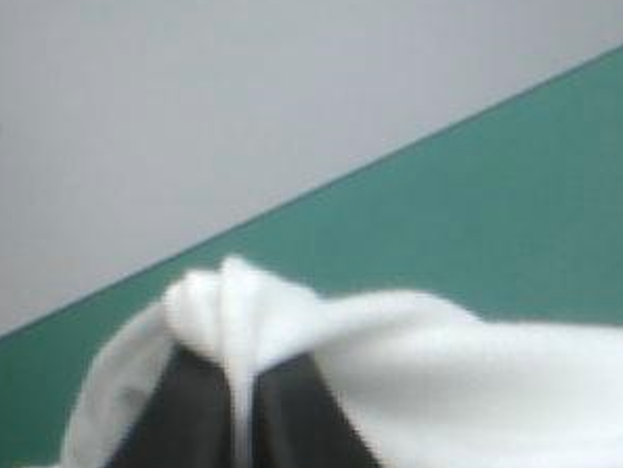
[request] distance camera pixel <502, 252>
[reply] 0.65 m
[request] In this picture, how far from the camera is pixel <143, 93>?
[reply] 2.07 m
[request] Pixel <334, 108> is how far from the camera?
[reply] 1.95 m
[request] Estimate how far from the lens pixel <135, 137> is.
[reply] 2.00 m
[request] I want to know how far pixel <223, 175> is from the camera.
[reply] 1.89 m
